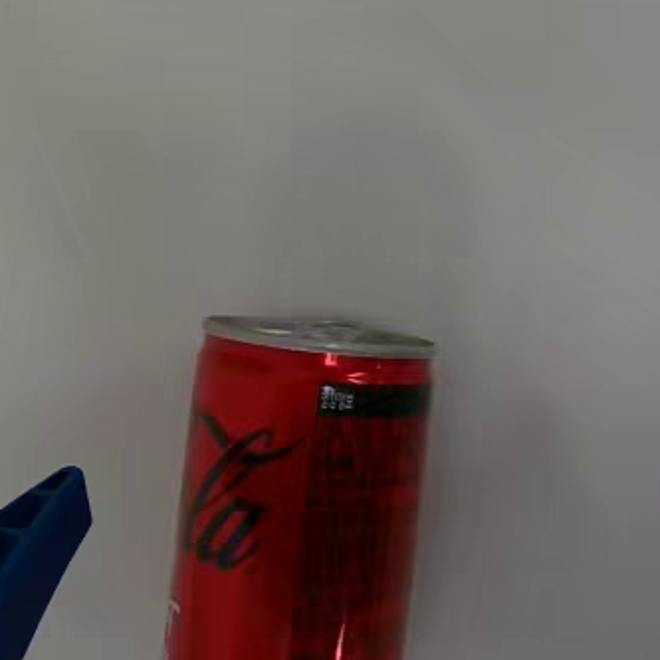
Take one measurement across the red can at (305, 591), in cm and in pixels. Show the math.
Actual size ≈ 5.0 cm
Edges: (173, 576), (409, 603)
Size in pixels = √((409 − 173)² + (603 − 576)²) = 238 px
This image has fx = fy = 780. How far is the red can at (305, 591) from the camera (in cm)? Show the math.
Distance from the camera = focal length × actual size ÷ size in pixels = 780 × 5.0 ÷ 238 = 16.4 cm
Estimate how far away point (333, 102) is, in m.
0.202
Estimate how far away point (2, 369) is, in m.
0.206
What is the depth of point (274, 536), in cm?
15.1
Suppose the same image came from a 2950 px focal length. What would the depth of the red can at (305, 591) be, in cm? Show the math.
Distance from the camera = focal length × actual size ÷ size in pixels = 2950 × 5.0 ÷ 238 = 62.0 cm
